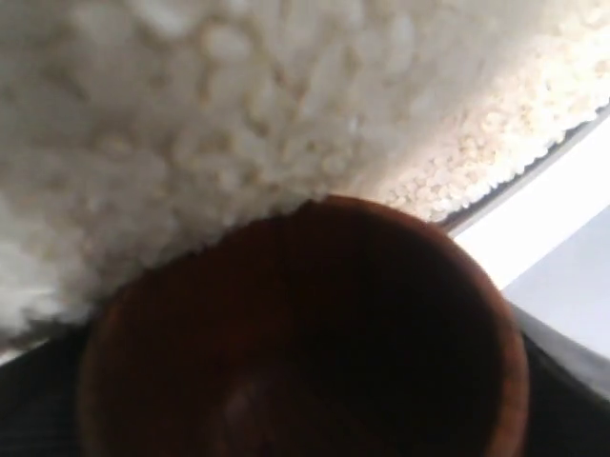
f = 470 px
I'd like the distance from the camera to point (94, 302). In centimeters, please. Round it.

9cm

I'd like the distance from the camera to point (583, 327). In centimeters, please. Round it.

46cm

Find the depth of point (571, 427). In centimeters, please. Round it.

7cm

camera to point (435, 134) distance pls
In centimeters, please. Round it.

11cm

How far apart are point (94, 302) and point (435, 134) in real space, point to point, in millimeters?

82mm

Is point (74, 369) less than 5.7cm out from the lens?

no

